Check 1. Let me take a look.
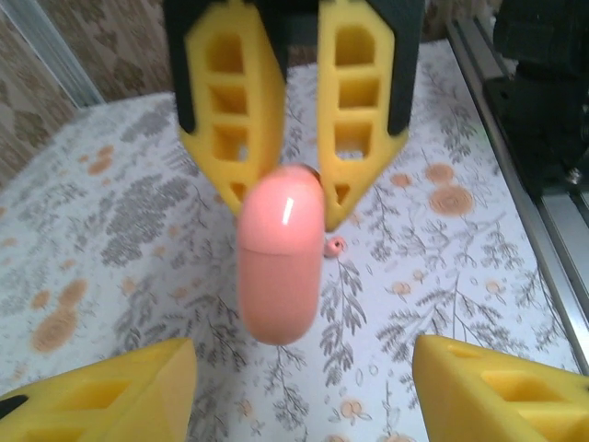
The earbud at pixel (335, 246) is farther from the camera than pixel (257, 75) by 22.6 cm.
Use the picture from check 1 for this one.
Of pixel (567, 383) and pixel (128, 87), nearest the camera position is pixel (567, 383).
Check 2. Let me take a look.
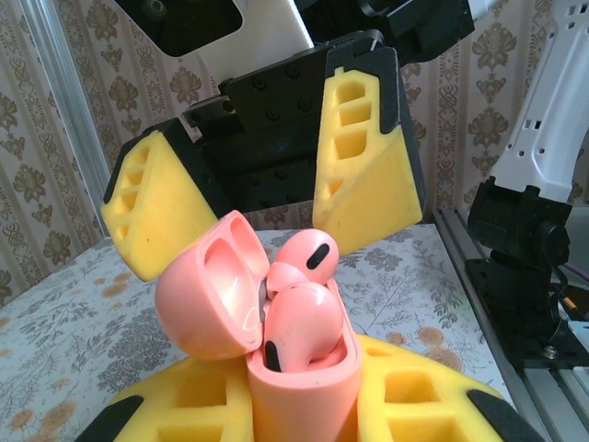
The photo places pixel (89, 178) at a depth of 80.2 cm.
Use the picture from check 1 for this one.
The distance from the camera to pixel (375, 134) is 9.9 cm.
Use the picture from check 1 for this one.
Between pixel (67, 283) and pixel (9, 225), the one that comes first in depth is pixel (67, 283).
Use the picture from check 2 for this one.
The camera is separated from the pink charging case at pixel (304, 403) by 5.7 cm.
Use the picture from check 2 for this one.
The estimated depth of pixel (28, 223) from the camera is 66.5 cm.
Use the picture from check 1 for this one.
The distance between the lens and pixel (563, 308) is 24.8 cm.
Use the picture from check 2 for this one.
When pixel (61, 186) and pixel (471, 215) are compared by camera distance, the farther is pixel (61, 186).
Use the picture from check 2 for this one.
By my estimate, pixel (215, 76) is 16.7 cm from the camera.
